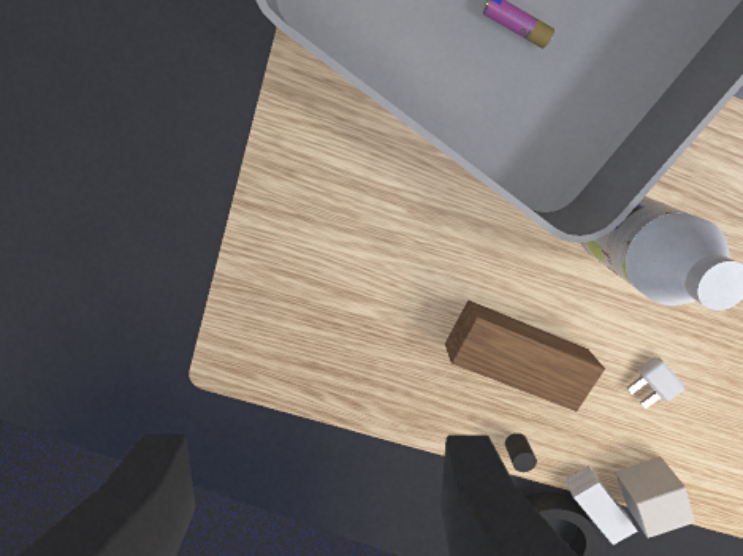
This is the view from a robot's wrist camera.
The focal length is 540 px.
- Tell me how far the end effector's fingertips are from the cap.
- approximately 407 millimetres
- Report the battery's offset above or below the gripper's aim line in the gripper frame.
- 124 millimetres up
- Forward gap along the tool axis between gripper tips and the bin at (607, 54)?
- approximately 329 millimetres
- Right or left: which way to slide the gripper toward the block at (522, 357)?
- right
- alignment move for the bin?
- 189 millimetres right, 104 millimetres up
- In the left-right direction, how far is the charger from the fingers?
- 272 millimetres right
